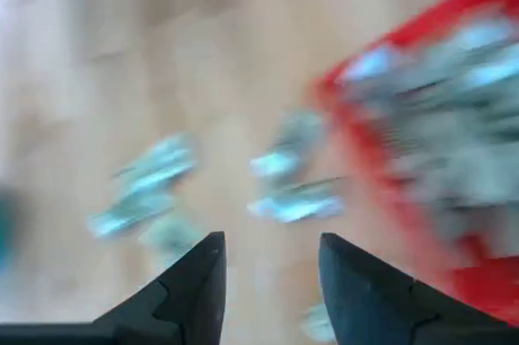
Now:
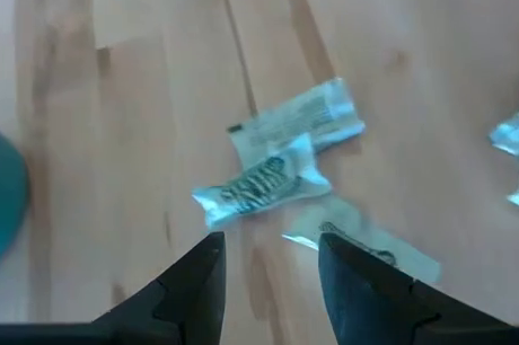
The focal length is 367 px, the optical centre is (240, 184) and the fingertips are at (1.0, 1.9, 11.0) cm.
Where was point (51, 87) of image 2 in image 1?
[22, 150]
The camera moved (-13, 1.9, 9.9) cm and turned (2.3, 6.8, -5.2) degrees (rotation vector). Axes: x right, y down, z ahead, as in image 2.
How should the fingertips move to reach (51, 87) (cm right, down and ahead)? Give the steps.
Same point in image 1: (22, 150)
Lens distortion: small
With the camera's turn undone = (22, 150) rotated by (-2.3, -6.8, 5.2) degrees = (-37, 139)
Disparity in x = -37 - 51 = -88 px
Pixels from centre = -37 - 240 = -277 px
Depth = (focal length × move right - pixels from centre × move ahead) / disparity = (367 × (-13) - (-277) × 9.9) / (-88) = (-4771 - (-2742.3)) / (-88) = -2028.7 / (-88) = 23.1 cm
Right of the camera = (x - centre x) × depth / focal length = (51 - 240) × 23.1 / 367 = -11.9 cm
Down from the camera = (y - centre y) × depth / focal length = (87 - 184) × 23.1 / 367 = -6.1 cm
Offset = (right, down, depth) - fingertips = (-11.9, -6.1, 23.1) - (1.0, 1.9, 11.0) = (-12.9, -8.0, 12.1) cm
Between the fingers? no
